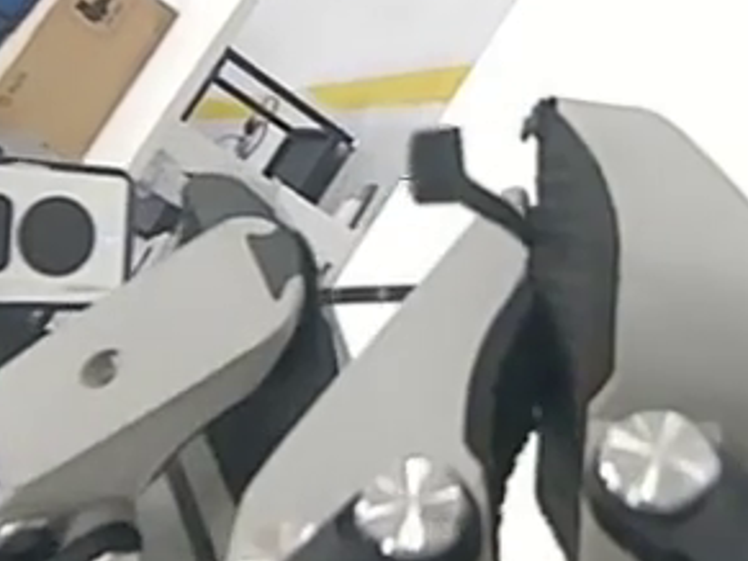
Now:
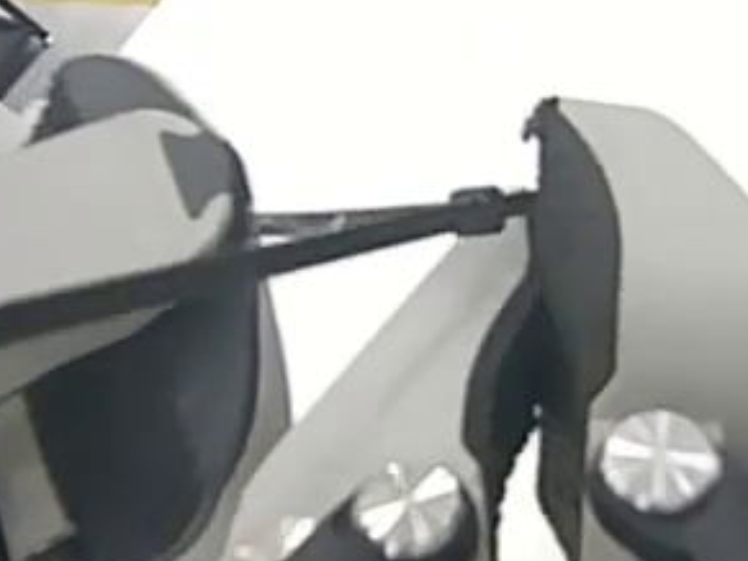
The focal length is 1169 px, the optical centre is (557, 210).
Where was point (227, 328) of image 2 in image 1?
moved
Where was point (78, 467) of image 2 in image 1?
hidden
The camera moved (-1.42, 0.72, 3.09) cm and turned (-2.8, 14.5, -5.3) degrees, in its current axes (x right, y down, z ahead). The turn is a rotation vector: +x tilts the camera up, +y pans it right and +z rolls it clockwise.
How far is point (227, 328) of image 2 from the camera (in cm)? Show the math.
In image 1: it moved, so can't triangulate
Estimated depth ~ 11.7 cm
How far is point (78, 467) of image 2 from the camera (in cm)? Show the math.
In image 1: hidden, so can't triangulate
Estimated depth ~ 12.9 cm
